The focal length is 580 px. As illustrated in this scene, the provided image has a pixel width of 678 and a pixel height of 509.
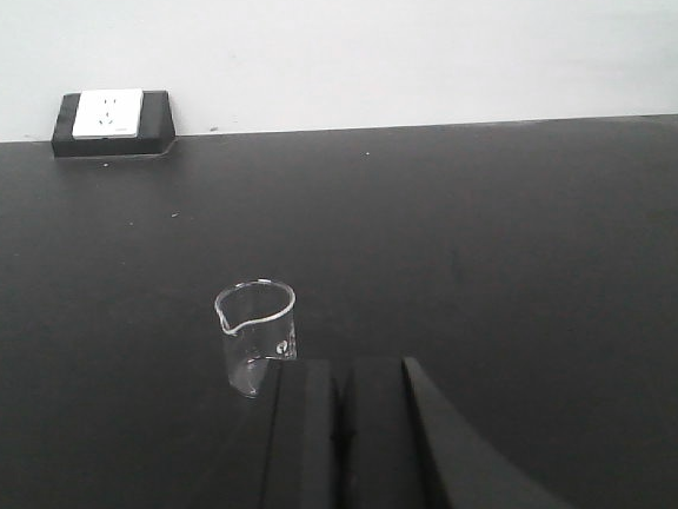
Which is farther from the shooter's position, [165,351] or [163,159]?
[163,159]

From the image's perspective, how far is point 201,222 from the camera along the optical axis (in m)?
0.604

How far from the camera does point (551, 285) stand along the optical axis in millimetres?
473

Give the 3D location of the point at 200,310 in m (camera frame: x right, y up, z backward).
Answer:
(-0.108, -0.043, -0.456)

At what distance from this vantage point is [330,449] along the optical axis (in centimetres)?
8.9

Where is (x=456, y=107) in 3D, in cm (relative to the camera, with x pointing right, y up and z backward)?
(17.7, 22.3, -88.5)

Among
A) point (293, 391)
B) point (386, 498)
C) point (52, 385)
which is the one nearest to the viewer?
point (386, 498)

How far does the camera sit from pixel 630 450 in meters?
0.321

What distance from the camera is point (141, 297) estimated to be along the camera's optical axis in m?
0.476

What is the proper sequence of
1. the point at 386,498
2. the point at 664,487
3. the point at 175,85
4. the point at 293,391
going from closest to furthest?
the point at 386,498 → the point at 293,391 → the point at 664,487 → the point at 175,85

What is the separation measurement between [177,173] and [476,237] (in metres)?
0.389

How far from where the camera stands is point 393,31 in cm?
82.6

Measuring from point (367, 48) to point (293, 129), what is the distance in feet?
0.526

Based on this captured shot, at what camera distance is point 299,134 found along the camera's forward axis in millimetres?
869

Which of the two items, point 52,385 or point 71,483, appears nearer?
point 71,483

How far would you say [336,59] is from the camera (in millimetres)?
842

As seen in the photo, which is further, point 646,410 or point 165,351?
point 165,351

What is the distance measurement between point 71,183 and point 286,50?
344 mm

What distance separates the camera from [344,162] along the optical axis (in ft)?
2.479

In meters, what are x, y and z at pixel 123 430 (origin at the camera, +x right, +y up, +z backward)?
(-0.126, -0.103, -0.346)

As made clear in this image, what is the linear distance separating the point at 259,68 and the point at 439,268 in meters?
0.485

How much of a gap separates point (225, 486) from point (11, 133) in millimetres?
948

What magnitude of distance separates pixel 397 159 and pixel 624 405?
469mm
